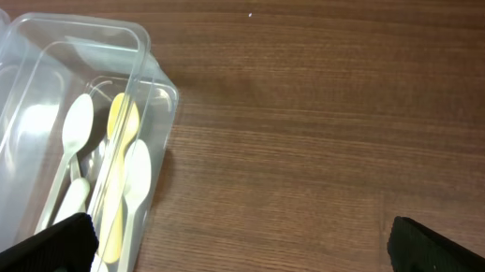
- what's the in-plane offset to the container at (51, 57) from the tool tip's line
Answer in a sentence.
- Go 18.5 centimeters to the left and 0.4 centimeters up.
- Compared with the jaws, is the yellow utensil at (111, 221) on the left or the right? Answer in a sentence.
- I'd say left.
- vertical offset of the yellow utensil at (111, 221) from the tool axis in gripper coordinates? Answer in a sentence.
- In the end effector's frame, the vertical correction needed to align with the yellow utensil at (111, 221) is 13.1 centimeters down.
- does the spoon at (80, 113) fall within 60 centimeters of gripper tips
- Yes
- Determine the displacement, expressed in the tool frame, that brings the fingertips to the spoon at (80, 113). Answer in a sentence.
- In the end effector's own frame, reaching the spoon at (80, 113) takes a move of 16.2 centimeters to the left, 5.0 centimeters down and 20.5 centimeters forward.
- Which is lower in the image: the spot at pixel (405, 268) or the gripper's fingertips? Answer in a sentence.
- The spot at pixel (405, 268) is lower in the image.
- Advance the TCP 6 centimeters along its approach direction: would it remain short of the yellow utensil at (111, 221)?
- Yes
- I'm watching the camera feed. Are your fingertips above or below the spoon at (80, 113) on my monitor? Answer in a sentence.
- The fingertips appear below the spoon at (80, 113) in the 2D image.
